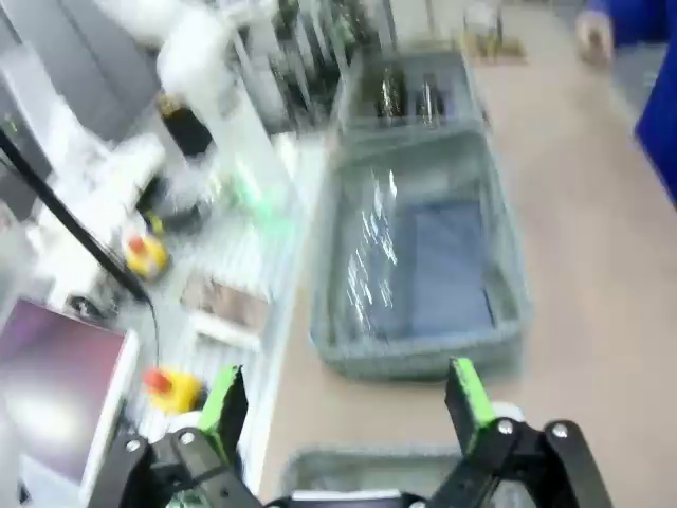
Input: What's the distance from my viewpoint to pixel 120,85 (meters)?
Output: 2.757 meters
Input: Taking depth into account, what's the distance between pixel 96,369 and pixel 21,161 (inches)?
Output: 16.7 inches
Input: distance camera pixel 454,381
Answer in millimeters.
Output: 125 millimeters
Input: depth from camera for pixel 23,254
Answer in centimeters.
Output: 78.8 centimeters
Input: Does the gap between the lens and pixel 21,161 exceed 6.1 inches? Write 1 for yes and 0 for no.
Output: 1
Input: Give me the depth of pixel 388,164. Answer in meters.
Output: 0.522 meters
